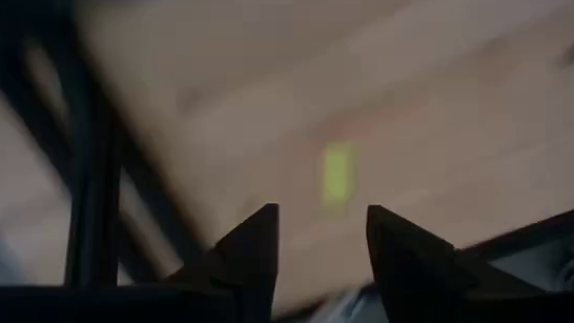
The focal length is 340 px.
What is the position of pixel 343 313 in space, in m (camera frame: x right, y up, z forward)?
(0.051, -0.137, 0.305)

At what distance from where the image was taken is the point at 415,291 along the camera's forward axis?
7.2 centimetres

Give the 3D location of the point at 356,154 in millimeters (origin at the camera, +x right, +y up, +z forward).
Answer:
(56, 6, 273)

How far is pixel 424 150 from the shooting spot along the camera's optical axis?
266mm

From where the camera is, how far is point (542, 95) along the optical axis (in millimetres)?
243

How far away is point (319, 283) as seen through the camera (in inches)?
12.33

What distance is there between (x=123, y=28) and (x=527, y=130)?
0.319m

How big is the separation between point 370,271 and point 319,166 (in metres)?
0.110

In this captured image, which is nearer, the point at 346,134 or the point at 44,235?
the point at 346,134

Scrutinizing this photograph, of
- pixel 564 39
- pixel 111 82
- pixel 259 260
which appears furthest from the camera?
pixel 111 82

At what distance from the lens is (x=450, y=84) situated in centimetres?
24.9

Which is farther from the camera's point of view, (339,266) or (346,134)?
(339,266)

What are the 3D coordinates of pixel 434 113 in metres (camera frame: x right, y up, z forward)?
(0.113, 0.037, 0.256)

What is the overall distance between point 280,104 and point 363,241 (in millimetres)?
138

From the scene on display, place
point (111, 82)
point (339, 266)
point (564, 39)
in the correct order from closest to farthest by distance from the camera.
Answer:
point (564, 39), point (111, 82), point (339, 266)

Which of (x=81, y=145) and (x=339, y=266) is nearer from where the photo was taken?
(x=81, y=145)

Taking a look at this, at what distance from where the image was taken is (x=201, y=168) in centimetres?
29.3

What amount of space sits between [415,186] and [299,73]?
131 mm

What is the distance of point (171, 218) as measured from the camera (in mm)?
295

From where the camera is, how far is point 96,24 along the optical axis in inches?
10.45

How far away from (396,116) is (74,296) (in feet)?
0.833

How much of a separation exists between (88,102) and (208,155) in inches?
3.92

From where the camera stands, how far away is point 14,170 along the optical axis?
30.9 cm
